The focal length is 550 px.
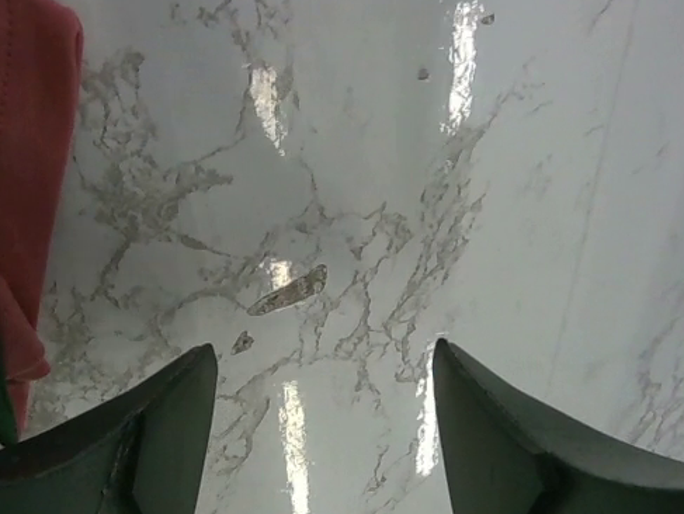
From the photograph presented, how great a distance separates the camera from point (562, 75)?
6.65 inches

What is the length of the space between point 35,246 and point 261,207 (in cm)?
5.6

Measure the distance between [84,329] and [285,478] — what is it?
0.315ft

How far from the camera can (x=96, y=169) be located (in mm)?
128

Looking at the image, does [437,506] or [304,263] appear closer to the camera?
[304,263]

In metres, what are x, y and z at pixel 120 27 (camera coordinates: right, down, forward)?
(-0.047, -0.049, 0.118)

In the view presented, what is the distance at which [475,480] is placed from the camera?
106mm

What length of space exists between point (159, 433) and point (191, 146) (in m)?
0.070

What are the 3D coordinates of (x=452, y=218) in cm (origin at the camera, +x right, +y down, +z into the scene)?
(3.5, -1.2, 17.6)

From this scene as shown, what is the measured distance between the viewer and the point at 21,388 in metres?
0.134

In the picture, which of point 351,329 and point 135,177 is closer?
point 135,177

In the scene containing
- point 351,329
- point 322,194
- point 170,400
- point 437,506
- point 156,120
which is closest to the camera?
point 170,400

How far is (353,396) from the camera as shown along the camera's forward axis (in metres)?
0.194

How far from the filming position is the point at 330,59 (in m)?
0.139

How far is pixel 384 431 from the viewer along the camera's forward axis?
0.209 meters

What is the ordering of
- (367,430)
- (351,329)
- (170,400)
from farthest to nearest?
(367,430) → (351,329) → (170,400)

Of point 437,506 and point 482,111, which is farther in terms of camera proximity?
point 437,506

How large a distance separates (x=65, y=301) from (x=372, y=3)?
10.7cm

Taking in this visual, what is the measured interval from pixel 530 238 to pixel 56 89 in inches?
5.92

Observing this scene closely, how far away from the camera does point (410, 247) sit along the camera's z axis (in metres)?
0.175

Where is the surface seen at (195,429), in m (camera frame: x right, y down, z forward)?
(-0.033, 0.039, 0.122)

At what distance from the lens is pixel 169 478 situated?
102 millimetres

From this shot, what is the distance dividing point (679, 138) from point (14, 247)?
21.4 centimetres
